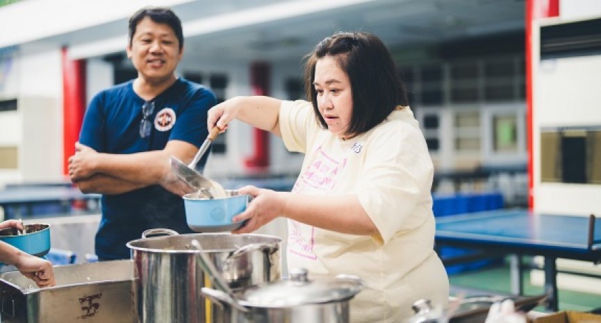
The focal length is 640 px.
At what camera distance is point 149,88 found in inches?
96.8

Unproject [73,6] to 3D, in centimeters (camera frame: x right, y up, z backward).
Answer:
(-354, 241, -995)

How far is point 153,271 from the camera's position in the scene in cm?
137

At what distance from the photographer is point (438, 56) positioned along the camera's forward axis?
44.5ft

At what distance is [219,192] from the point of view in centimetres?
151

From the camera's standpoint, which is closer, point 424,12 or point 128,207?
point 128,207

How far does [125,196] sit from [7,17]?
964 cm

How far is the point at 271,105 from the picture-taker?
2.01m

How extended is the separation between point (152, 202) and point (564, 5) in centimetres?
401

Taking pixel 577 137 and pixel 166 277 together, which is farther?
pixel 577 137

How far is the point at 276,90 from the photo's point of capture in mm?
16266

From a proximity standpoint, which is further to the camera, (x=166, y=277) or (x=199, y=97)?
(x=199, y=97)

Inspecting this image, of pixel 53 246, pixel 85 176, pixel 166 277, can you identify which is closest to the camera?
pixel 166 277

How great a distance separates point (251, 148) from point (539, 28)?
11.3m

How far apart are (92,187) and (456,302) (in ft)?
5.03

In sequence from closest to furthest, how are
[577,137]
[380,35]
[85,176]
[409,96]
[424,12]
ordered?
1. [409,96]
2. [85,176]
3. [577,137]
4. [424,12]
5. [380,35]

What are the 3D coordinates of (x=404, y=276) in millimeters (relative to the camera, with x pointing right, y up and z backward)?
(253, -281, -1563)

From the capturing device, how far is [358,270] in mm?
1556

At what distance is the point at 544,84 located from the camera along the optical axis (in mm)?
5035

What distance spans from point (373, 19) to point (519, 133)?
16.0 ft

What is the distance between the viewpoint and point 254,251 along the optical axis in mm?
1376

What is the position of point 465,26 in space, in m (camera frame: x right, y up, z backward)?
(2.93, 2.39, -11.30)

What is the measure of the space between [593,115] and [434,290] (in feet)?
12.3
